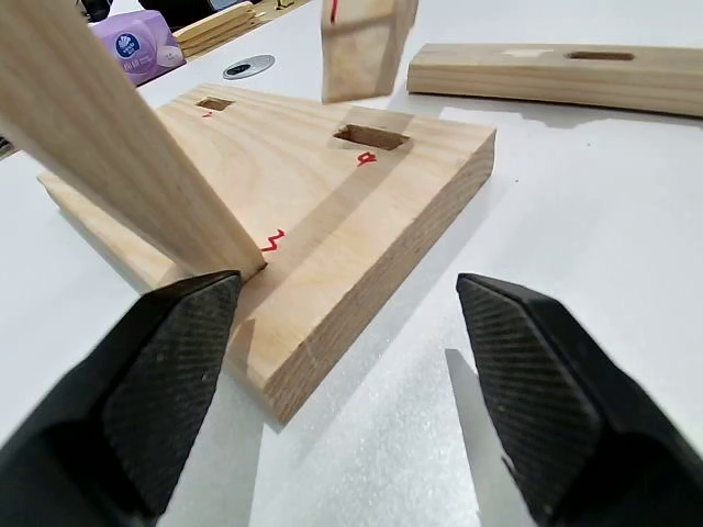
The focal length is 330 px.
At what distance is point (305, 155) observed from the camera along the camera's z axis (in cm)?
16.7

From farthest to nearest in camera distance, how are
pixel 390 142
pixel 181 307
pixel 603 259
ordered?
pixel 390 142
pixel 603 259
pixel 181 307

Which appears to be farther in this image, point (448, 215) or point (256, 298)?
point (448, 215)

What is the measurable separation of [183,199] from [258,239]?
45 mm

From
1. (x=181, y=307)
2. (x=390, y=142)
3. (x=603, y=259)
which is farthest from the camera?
(x=390, y=142)

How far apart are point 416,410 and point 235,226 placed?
79 mm

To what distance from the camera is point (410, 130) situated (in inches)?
6.91

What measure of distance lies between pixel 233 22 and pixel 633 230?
1.968 feet

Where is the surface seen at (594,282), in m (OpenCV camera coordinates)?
(0.089, 0.004, 0.120)

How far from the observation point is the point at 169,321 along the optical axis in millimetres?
65

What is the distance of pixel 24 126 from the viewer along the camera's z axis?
0.059m

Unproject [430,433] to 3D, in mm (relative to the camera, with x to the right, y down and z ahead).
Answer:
(24, 48, 98)

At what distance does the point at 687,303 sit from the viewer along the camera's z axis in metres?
0.108

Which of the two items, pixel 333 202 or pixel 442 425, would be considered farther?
pixel 333 202

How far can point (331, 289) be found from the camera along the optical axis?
0.114 m

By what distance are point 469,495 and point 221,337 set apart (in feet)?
0.251

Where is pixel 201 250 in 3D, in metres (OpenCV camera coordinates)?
(-0.043, -0.006, 0.096)

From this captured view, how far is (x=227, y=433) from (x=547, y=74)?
0.793 feet

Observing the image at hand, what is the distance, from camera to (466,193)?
15.6cm

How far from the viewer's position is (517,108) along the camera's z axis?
0.687 feet

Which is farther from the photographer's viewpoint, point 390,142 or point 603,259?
point 390,142

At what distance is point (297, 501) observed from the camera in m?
0.093

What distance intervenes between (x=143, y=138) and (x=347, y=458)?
0.097 metres
